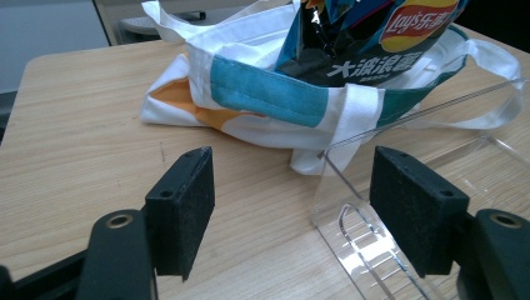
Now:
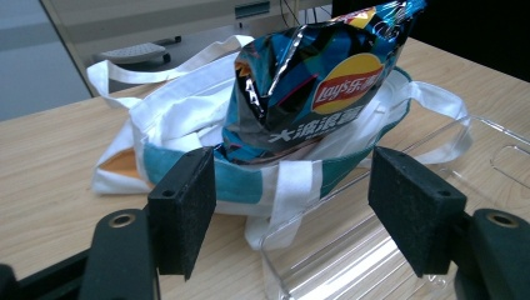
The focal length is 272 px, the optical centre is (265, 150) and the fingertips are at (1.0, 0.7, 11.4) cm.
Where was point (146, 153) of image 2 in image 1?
[215, 64]
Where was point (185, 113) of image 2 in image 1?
[233, 56]
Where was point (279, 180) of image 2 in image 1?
[347, 98]
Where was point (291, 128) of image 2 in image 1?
[354, 60]
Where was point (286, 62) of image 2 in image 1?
out of view
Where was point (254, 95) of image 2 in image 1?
[320, 26]
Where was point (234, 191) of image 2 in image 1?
[296, 110]
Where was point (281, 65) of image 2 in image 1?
out of view
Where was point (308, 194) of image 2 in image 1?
[372, 116]
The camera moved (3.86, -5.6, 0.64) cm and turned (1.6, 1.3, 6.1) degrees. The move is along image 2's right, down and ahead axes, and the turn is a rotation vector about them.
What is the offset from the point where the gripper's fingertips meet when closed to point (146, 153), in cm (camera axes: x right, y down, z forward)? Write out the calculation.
Same point in image 1: (215, 64)
Lens distortion: small
Corrected for the turn = (215, 64) rotated by (-1.6, -1.3, -6.1) degrees = (201, 78)
Disparity in y = 78 - 153 = -75 px
Pixels from centre = 78 - 150 = -72 px
Depth = (focal length * move down - pixels from centre * move ahead) / disparity = (272 * (-5.6) - (-72) * 0.64) / (-75) = (-1523.2 - (-46.08)) / (-75) = -1477.12 / (-75) = 19.7 cm
Right of the camera = (x - centre x) * depth / focal length = (146 - 265) * 19.7 / 272 = -8.6 cm
Down from the camera = (y - centre y) * depth / focal length = (153 - 150) * 19.7 / 272 = 0.2 cm
From the fingertips = (right, down, depth) - fingertips = (-8.6, 0.2, 19.7) - (1.0, 0.7, 11.4) = (-9.6, -0.5, 8.3) cm
Between the fingers? no
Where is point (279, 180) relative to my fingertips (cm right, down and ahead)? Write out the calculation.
Same point in image 1: (347, 98)
Lens distortion: small
Corrected for the turn = (347, 98) rotated by (-1.6, -1.3, -6.1) degrees = (334, 98)
Disparity in y = 98 - 180 = -82 px
Pixels from centre = 98 - 150 = -52 px
Depth = (focal length * move down - pixels from centre * move ahead) / disparity = (272 * (-5.6) - (-52) * 0.64) / (-82) = (-1523.2 - (-33.28)) / (-82) = -1489.92 / (-82) = 18.2 cm
Right of the camera = (x - centre x) * depth / focal length = (279 - 265) * 18.2 / 272 = 0.9 cm
Down from the camera = (y - centre y) * depth / focal length = (180 - 150) * 18.2 / 272 = 2.0 cm
From the fingertips = (right, down, depth) - fingertips = (0.9, 2.0, 18.2) - (1.0, 0.7, 11.4) = (-0.1, 1.3, 6.8) cm
Between the fingers? no
